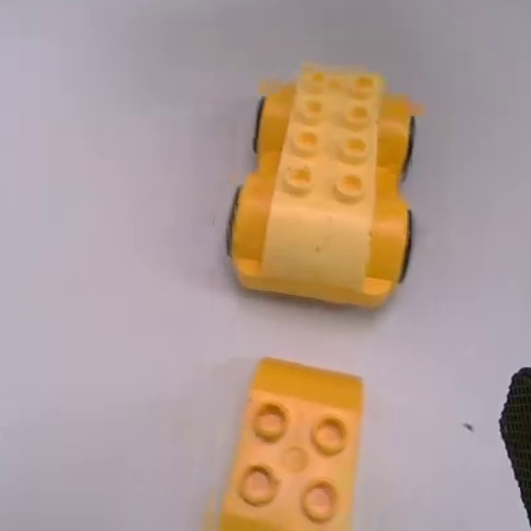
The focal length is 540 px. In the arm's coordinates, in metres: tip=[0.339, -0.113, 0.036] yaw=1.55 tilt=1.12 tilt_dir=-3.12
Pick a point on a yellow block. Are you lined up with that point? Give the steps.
Yellow block: pixel (292, 477)
Going straight down, the gripper lands at: (268, 471)
Offset right in the image ~ 0.006 m
Offset up in the image ~ -0.002 m
Image right, in the arm's axes = (cos(yaw), sin(yaw)) = (cos(1.55), sin(1.55)) = (0.021, 1.000)
Image up, in the arm's axes = (-sin(yaw), cos(yaw)) = (-1.000, 0.021)
Move = offset right * image right + offset up * image up = 0.006 * (0.021, 1.000) + (-0.002) * (-1.000, 0.021) = (0.002, 0.006) m
New position = tip + move = (0.339, -0.113) + (0.002, 0.006) = (0.341, -0.107) m
Length of the move = sqrt(0.002**2 + 0.006**2) = 0.006 m
Lined up (within 0.02 m)? 0.006 < 0.02, so yes
